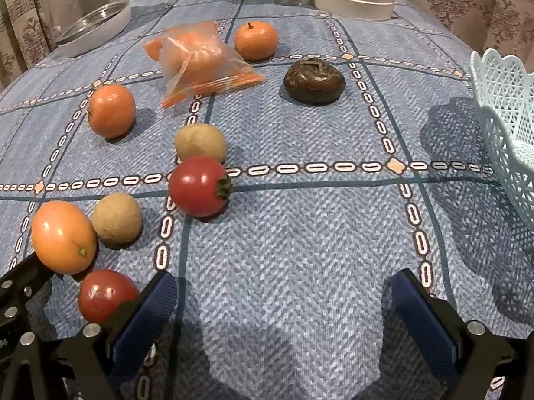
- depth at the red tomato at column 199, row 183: 11.4 cm
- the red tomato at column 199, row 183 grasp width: 2.9 cm
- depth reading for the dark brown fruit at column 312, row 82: 16.6 cm
